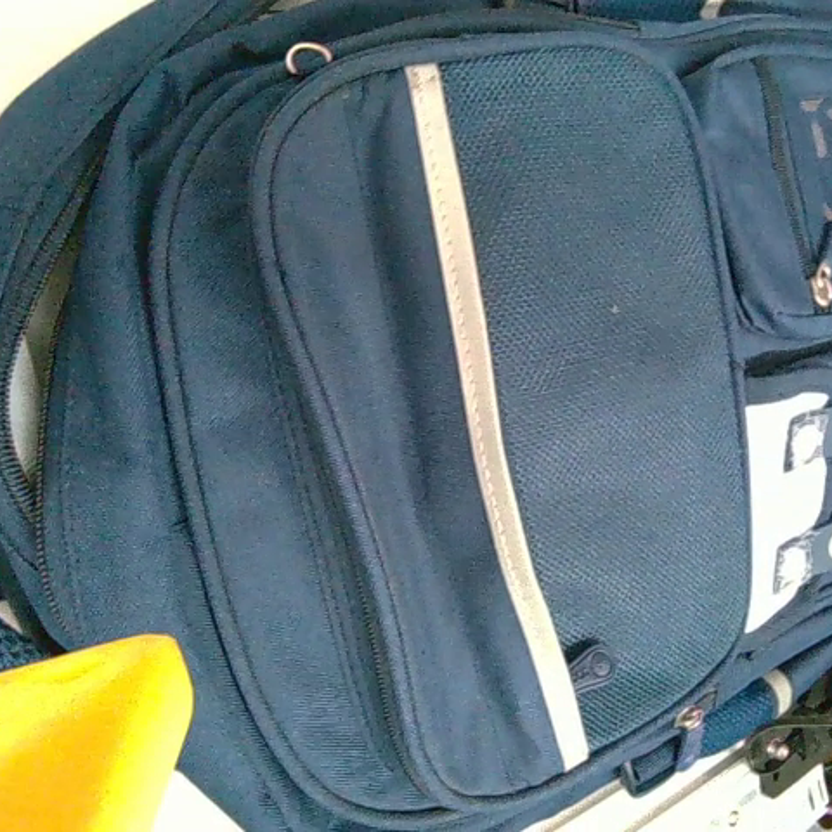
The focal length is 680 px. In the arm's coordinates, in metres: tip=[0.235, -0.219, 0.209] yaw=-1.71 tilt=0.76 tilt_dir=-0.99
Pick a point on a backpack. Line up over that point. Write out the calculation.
Backpack: pixel (637, 363)
Where the gripper would land: (294, 545)
Error right in the picture ~ 0.115 m
Error up in the picture ~ 0.052 m
Picture right, in the arm's axes = (cos(yaw), sin(yaw)) = (cos(-1.71), sin(-1.71)) = (-0.139, -0.990)
Picture up, in the arm's axes = (-sin(yaw), cos(yaw)) = (0.990, -0.139)
Move = error right * picture right + error up * picture up = 0.115 * (-0.139, -0.990) + 0.052 * (0.990, -0.139) = (0.035, -0.121) m
New position = tip + move = (0.235, -0.219) + (0.035, -0.121) = (0.270, -0.340) m
Length of the move = sqrt(0.035**2 + (-0.121)**2) = 0.126 m
Lined up before moving (within 0.02 m)? 0.126 >= 0.02, so no
